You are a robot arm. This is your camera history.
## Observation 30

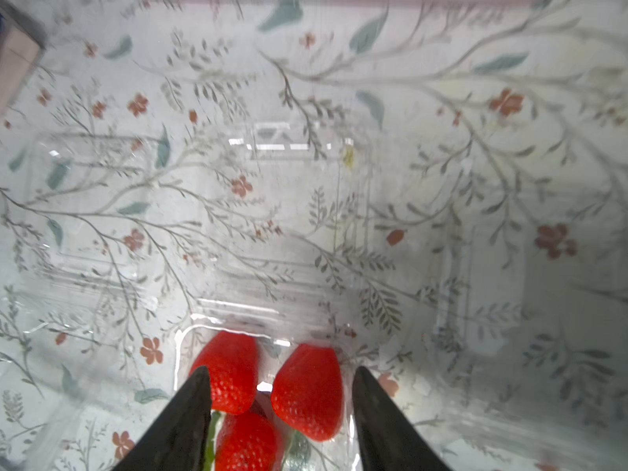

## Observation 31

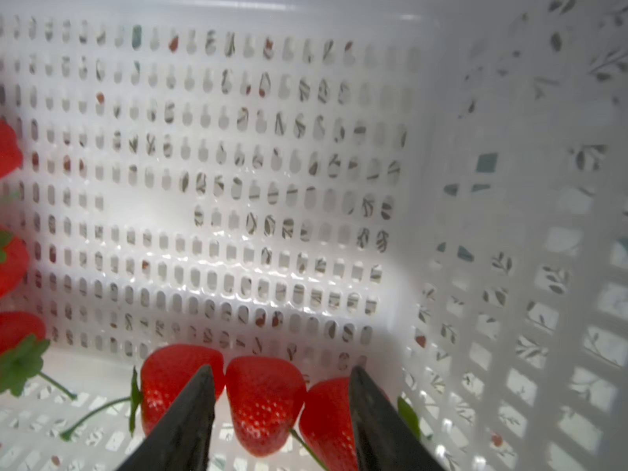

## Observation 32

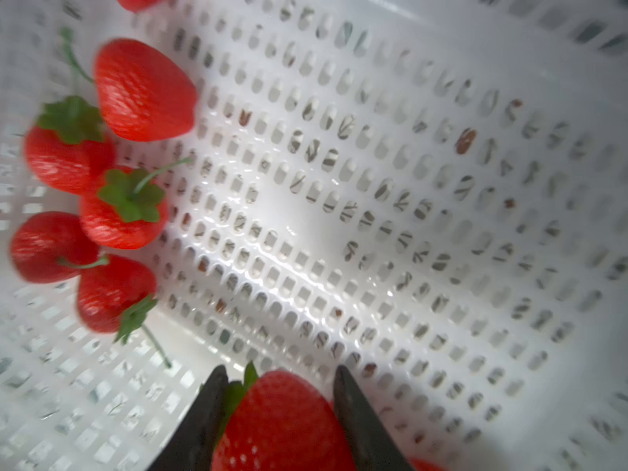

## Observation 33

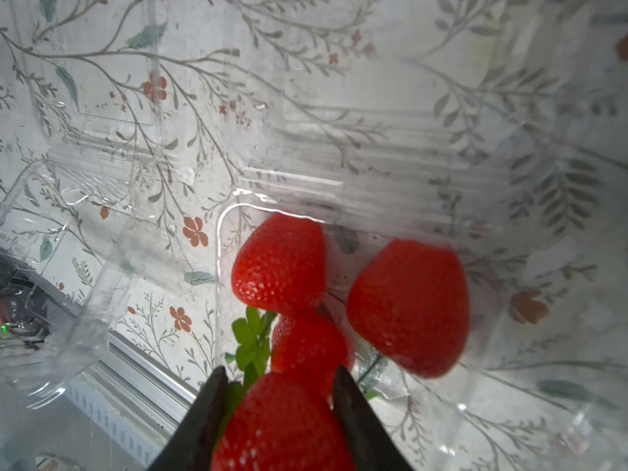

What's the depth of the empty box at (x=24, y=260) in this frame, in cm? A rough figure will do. 22 cm.
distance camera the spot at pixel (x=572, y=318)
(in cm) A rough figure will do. 11 cm.
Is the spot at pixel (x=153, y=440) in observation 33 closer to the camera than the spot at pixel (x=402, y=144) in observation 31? No.
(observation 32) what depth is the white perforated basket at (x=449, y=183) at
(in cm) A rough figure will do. 12 cm.
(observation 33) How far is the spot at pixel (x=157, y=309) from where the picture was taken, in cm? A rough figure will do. 18 cm.
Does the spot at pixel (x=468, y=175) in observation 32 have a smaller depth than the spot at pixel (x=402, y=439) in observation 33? Yes.
